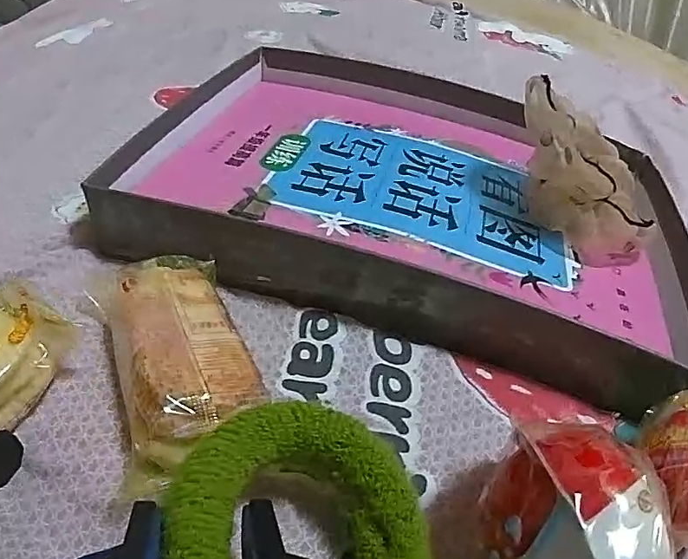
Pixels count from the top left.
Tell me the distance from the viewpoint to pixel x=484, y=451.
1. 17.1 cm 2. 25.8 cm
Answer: 1
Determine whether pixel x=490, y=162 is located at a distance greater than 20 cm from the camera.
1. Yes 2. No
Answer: 1
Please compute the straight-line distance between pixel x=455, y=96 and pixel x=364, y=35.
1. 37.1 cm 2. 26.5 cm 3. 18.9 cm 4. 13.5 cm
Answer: 3
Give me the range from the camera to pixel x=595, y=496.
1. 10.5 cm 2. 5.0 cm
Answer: 1
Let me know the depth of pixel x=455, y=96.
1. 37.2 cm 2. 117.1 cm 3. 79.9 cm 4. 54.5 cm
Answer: 1
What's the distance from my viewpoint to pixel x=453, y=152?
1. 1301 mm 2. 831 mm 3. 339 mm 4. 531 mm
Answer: 3
